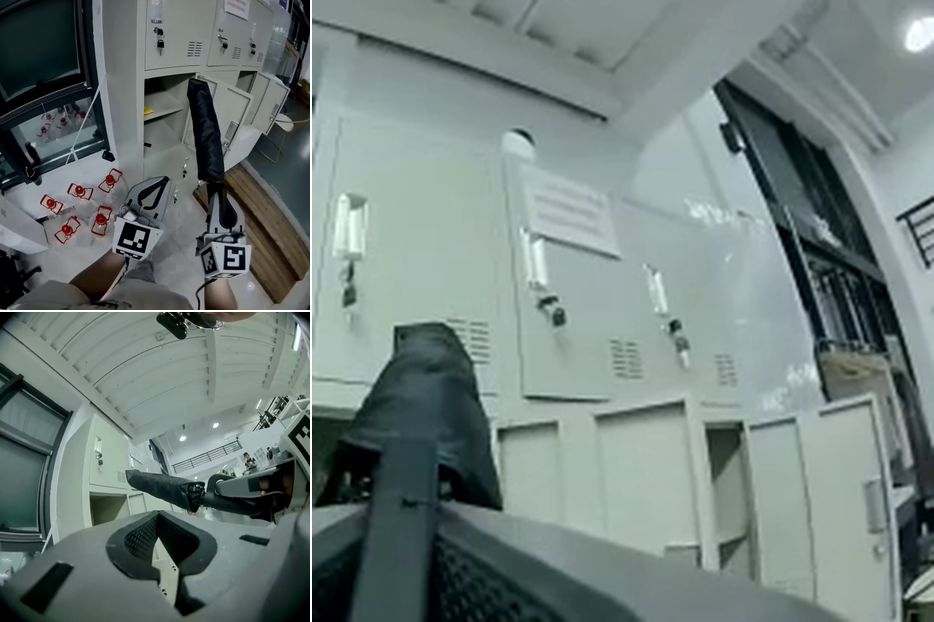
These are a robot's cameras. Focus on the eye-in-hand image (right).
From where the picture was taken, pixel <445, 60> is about 143.3 centimeters away.
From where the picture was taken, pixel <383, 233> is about 52.7 centimeters away.
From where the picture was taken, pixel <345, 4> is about 109.5 centimeters away.
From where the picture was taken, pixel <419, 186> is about 59.6 centimeters away.
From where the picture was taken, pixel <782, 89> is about 487.3 centimeters away.
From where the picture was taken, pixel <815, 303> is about 346.4 centimeters away.
